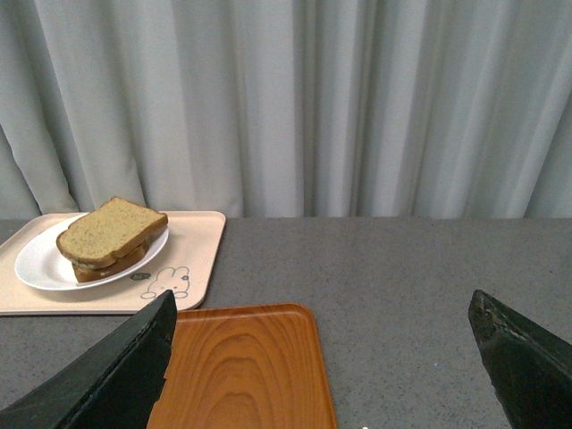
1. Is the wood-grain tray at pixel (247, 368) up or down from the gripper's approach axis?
Move the gripper down.
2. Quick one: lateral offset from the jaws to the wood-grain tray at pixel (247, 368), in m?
About 0.054 m left, I think.
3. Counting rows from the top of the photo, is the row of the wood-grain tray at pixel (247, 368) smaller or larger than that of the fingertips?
The row number is larger for the wood-grain tray at pixel (247, 368).
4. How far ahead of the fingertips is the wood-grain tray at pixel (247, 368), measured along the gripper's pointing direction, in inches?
Around 7.5 in to go.
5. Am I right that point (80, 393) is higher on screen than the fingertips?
No.
